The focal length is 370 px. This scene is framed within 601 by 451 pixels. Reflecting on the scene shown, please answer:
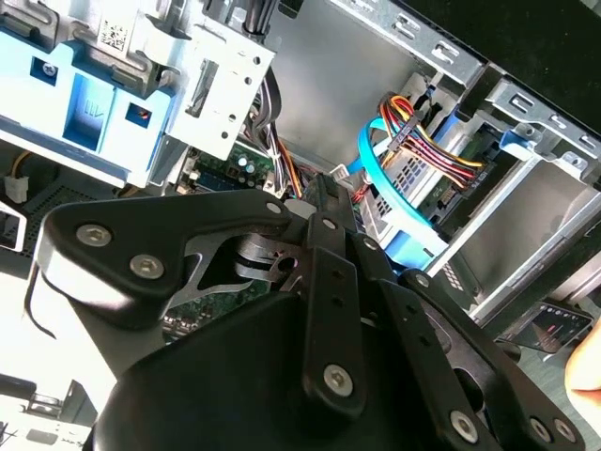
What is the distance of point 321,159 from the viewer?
371 millimetres

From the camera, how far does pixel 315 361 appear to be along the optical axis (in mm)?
65

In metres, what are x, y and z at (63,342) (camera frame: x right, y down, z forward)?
(-0.048, 0.024, 0.074)

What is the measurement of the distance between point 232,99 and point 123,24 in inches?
2.20

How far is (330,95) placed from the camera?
0.341m

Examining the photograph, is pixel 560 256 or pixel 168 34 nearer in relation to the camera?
pixel 168 34

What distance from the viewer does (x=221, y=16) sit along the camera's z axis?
0.560 feet

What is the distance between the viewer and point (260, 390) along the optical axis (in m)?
0.064

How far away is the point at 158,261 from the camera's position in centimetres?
7.5

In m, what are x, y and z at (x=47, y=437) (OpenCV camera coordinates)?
(-0.260, 0.221, 0.380)

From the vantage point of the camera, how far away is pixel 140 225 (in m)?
0.082

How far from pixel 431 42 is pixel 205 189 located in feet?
0.785

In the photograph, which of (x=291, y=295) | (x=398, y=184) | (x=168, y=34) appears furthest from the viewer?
(x=398, y=184)

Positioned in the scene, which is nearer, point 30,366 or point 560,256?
point 560,256

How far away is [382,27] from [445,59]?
0.033 m

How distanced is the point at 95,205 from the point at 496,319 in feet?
0.831

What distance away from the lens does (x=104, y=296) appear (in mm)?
68

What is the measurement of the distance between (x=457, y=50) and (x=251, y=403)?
0.169 m

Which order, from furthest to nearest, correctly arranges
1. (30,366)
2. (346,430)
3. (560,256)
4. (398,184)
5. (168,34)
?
(30,366), (398,184), (560,256), (168,34), (346,430)

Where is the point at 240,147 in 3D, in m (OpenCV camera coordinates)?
(-0.055, -0.071, 0.352)

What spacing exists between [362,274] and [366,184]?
0.672 ft

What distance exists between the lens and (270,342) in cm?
7.4
